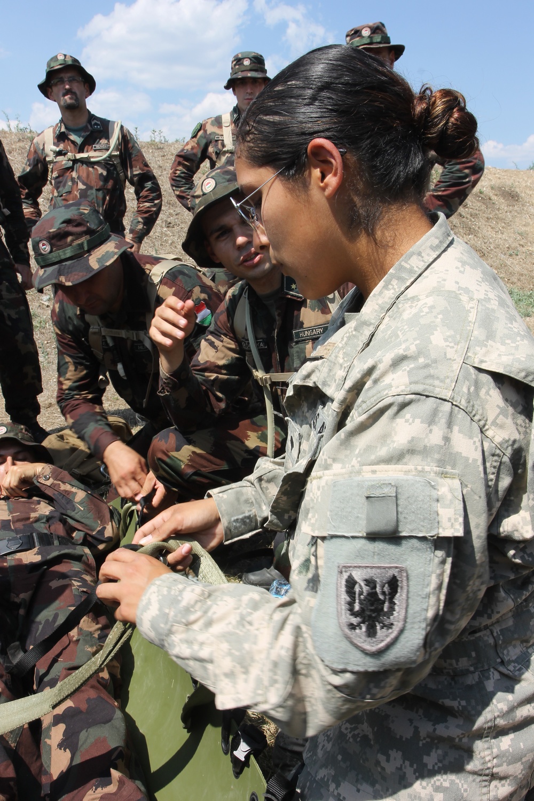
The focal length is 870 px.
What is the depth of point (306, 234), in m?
1.339
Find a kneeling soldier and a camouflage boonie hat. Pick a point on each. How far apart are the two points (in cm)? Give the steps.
Kneeling soldier: at (228, 353), depth ~ 237.9 cm
Camouflage boonie hat: at (201, 204), depth ~ 218.7 cm
Difference in the image plane ~ 36.7 cm
Depth difference = 237.9 - 218.7 = 19.2 cm
Distance = sqrt(difference in the image plane**2 + depth difference**2) = sqrt(36.7**2 + 19.2**2) = 41.4 cm
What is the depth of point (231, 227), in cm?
222.7
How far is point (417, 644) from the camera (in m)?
1.190
